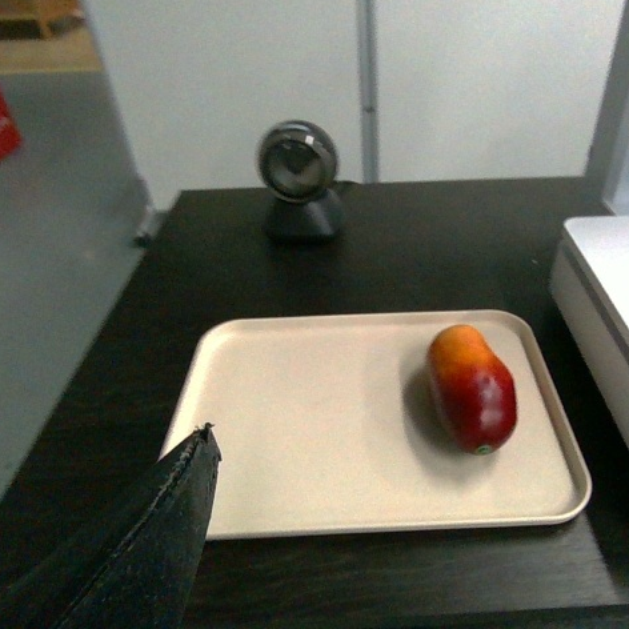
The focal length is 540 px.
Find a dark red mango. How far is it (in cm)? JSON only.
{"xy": [471, 387], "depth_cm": 37.6}
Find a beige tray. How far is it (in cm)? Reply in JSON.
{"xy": [320, 431], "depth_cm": 41.6}
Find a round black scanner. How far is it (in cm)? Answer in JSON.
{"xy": [300, 179], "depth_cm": 60.4}
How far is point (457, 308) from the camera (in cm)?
53.2
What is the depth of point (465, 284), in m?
0.565
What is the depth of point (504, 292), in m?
0.551
